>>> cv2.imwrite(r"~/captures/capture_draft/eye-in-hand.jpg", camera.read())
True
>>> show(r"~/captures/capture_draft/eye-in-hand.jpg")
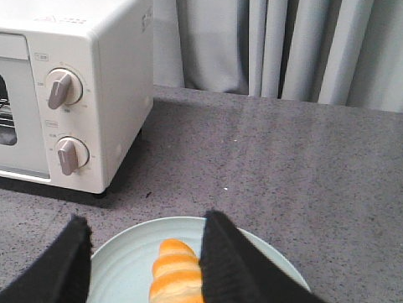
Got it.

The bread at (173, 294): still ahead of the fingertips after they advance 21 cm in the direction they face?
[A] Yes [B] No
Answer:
[B] No
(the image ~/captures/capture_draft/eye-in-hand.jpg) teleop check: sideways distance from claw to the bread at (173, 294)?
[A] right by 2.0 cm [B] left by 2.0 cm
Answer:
[A] right by 2.0 cm
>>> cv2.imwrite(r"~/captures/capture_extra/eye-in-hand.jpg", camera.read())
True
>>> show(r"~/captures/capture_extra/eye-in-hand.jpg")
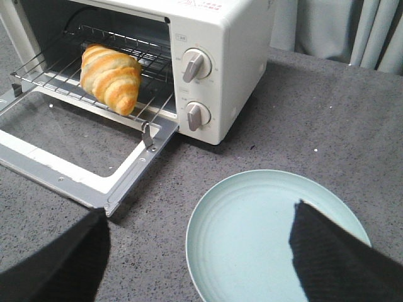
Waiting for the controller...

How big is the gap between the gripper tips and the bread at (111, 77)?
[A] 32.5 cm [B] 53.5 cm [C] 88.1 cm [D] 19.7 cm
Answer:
[A] 32.5 cm
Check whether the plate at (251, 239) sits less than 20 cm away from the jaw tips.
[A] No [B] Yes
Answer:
[A] No
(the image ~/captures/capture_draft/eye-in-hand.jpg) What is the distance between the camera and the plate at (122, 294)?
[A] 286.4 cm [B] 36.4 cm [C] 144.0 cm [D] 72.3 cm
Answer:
[B] 36.4 cm
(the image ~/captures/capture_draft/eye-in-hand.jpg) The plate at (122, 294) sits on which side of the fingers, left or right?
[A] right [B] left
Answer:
[B] left
